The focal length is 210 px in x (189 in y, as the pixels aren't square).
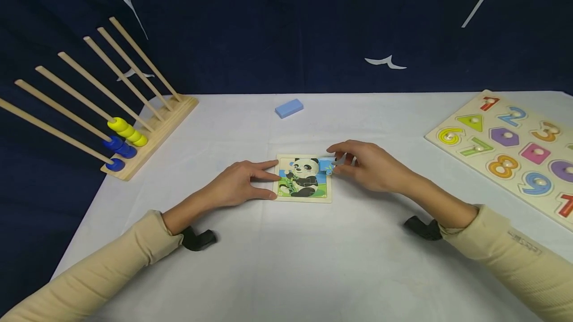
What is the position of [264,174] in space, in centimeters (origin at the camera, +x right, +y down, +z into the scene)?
(-2.9, 2.5, 37.8)

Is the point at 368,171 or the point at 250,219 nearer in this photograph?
the point at 368,171

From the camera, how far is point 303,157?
0.435 meters

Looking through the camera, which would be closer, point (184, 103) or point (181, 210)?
point (181, 210)

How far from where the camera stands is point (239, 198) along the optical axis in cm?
34.2

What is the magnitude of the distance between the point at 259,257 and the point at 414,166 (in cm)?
34.1

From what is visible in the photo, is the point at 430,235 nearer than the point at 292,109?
Yes

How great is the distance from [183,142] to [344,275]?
423 millimetres

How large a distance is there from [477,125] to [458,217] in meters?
0.310

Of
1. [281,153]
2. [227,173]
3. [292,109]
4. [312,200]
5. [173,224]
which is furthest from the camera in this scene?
[292,109]

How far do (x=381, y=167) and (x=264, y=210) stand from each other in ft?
0.699

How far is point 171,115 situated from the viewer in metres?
0.510

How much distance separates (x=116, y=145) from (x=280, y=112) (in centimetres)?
34.0

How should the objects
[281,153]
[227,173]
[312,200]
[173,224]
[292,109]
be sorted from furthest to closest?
1. [292,109]
2. [281,153]
3. [312,200]
4. [227,173]
5. [173,224]

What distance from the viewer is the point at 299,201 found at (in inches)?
15.38

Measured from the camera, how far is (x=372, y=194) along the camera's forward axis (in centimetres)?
38.3

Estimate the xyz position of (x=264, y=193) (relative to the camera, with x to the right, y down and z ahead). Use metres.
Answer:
(-0.028, 0.063, 0.376)

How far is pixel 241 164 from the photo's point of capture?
14.22 inches

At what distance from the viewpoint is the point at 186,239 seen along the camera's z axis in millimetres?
321

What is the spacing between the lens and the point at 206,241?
13.37 inches

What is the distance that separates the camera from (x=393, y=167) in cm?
29.0

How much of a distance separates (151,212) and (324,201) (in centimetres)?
27.4

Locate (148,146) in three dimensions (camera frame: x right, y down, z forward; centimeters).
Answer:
(-29.1, -3.8, 46.8)
